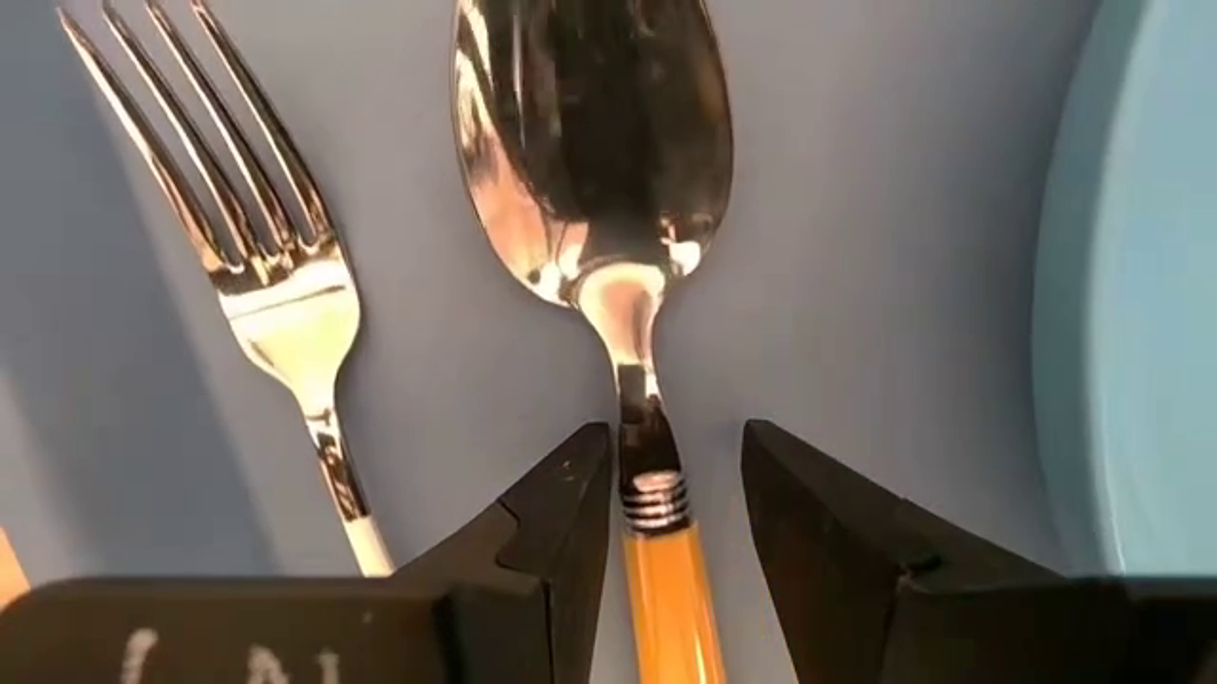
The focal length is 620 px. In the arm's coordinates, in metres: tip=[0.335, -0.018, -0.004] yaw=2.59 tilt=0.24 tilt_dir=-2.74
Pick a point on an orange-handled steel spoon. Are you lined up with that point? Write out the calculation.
Orange-handled steel spoon: pixel (599, 171)
Going straight down, the gripper lands at: (670, 454)
Offset right in the picture ≈ -0.013 m
Offset up in the picture ≈ 0.047 m
Picture right, in the arm's axes = (cos(yaw), sin(yaw)) = (cos(2.59), sin(2.59)) = (-0.852, 0.524)
Picture up, in the arm's axes = (-sin(yaw), cos(yaw)) = (-0.524, -0.852)
Move = offset right · picture right + offset up · picture up = -0.013 · (-0.852, 0.524) + 0.047 · (-0.524, -0.852) = (-0.014, -0.047) m
Goal = tip + move = (0.335, -0.018) + (-0.014, -0.047) = (0.321, -0.065) m
Length of the move = √((-0.014)² + (-0.047)²) = 0.049 m
Lined up (within 0.02 m)? 0.049 ≥ 0.02, so no
